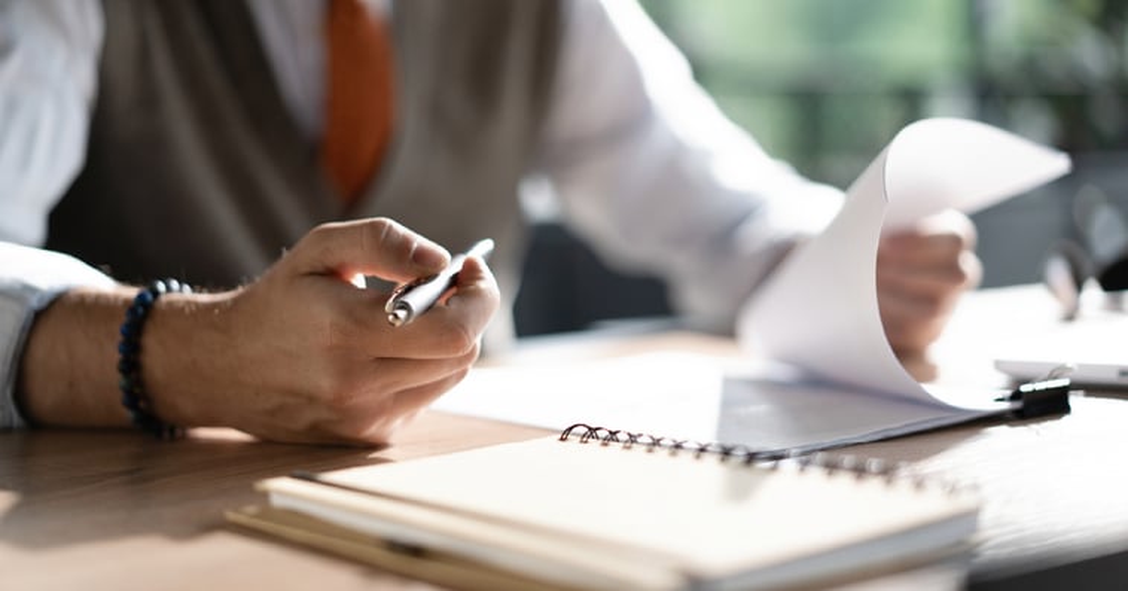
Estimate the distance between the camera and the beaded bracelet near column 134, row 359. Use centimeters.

99.9

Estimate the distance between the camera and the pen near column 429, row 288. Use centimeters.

88.9

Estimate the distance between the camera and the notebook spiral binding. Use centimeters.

82.7

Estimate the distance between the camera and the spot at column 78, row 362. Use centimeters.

102.2

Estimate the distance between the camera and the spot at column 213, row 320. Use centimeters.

96.9

